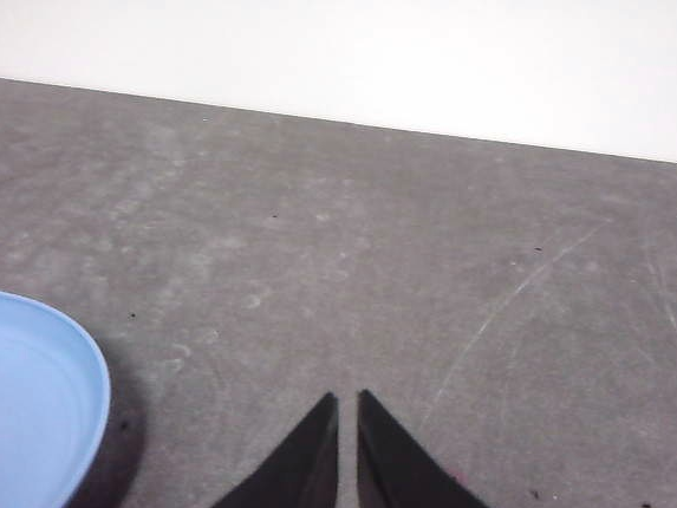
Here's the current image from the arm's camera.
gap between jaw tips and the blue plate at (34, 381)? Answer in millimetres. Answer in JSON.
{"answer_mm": 211}

